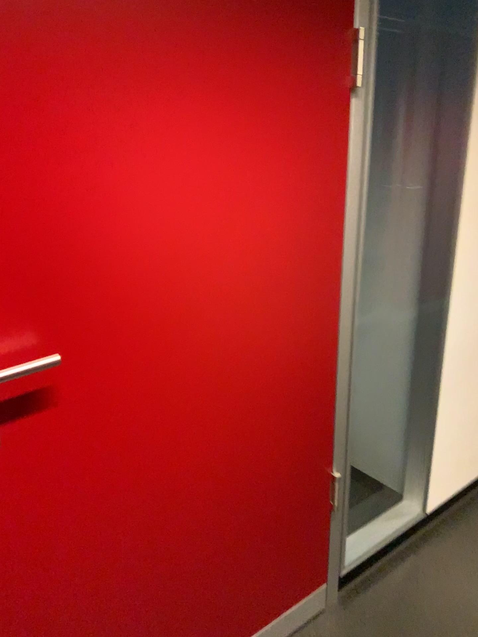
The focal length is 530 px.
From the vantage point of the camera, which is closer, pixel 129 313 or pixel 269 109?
pixel 129 313

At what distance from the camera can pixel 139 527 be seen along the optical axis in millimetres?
1128

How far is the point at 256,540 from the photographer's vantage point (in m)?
1.38

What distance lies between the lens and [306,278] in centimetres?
127

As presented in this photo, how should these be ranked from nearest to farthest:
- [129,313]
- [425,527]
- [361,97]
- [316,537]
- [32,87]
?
1. [32,87]
2. [129,313]
3. [361,97]
4. [316,537]
5. [425,527]

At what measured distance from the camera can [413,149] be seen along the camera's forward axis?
1.74 m

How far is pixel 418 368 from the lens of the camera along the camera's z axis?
1854mm

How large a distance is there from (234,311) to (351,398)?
1168 millimetres

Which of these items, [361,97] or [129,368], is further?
[361,97]

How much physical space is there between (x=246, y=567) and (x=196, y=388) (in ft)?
1.87

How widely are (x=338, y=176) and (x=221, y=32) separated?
436mm

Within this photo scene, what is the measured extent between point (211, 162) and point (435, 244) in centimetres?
95

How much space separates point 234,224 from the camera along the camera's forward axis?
3.59 feet

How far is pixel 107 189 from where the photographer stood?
0.90 m

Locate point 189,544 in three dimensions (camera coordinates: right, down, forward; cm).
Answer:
(-11, 54, 123)

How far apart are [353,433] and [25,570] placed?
151cm

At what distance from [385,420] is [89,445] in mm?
1373

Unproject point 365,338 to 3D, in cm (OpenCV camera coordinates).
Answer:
(50, 11, 208)

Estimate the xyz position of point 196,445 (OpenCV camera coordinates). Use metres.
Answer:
(-0.09, 0.30, 1.17)

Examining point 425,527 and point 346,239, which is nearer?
point 346,239

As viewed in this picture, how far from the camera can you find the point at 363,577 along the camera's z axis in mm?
1777

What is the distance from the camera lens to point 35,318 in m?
0.88

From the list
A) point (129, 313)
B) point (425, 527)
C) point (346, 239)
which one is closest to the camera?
point (129, 313)
